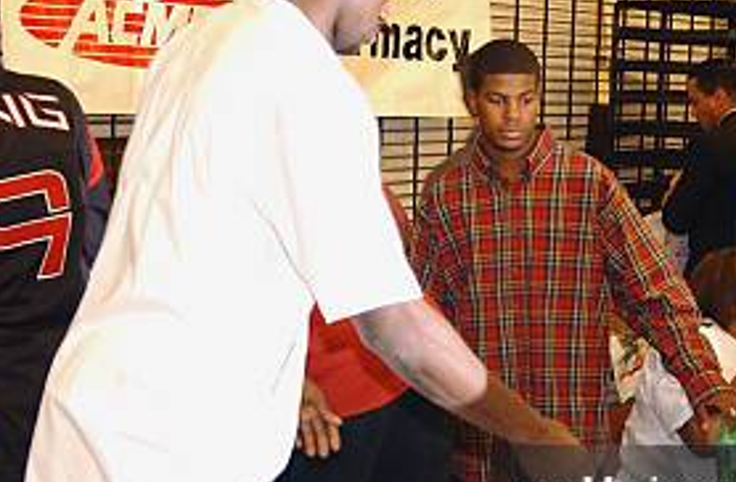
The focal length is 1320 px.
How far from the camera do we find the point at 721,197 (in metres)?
4.87

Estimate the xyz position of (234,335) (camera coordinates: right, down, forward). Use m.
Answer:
(-0.16, 0.11, 1.58)

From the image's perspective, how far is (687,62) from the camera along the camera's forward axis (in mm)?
5922

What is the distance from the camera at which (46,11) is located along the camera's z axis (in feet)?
11.2

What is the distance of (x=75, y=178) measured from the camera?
256 centimetres

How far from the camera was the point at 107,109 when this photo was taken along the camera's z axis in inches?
141

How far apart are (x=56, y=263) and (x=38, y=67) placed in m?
1.06

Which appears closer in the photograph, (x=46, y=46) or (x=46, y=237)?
(x=46, y=237)

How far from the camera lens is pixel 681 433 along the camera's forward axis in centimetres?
269

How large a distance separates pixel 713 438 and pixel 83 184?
1.35 metres

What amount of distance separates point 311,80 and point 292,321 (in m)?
0.30

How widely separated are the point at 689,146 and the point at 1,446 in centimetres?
356

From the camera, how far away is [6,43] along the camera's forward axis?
131 inches

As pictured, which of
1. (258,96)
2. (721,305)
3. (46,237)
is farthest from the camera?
(721,305)

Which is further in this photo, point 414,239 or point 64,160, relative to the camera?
point 414,239

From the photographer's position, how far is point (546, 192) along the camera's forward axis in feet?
9.41

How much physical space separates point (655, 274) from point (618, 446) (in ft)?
1.35

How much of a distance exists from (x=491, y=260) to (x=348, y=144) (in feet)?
4.48

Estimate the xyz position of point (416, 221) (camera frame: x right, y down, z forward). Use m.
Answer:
(0.11, -0.04, 3.03)

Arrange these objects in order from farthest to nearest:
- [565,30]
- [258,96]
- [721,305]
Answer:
[565,30] → [721,305] → [258,96]

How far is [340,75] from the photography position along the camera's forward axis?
1.62 m

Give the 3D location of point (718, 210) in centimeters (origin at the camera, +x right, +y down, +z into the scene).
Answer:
(129, -11, 491)

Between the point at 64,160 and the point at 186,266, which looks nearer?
the point at 186,266
